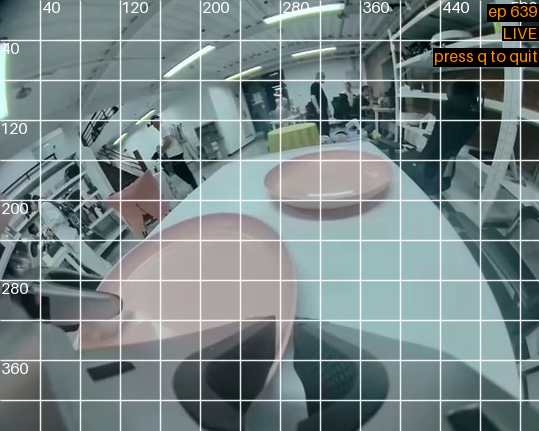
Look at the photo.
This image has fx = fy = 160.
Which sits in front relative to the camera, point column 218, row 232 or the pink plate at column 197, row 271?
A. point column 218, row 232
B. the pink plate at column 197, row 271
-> B
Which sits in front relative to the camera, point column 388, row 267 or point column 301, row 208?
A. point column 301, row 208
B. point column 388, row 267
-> B
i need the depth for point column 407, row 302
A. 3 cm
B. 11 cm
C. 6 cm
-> B
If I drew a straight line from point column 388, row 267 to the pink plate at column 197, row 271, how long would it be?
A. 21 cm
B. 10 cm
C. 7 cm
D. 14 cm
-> A
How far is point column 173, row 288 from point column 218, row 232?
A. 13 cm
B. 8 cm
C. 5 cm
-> B
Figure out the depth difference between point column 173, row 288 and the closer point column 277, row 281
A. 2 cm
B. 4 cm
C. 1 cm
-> A
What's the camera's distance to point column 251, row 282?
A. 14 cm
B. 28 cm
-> A
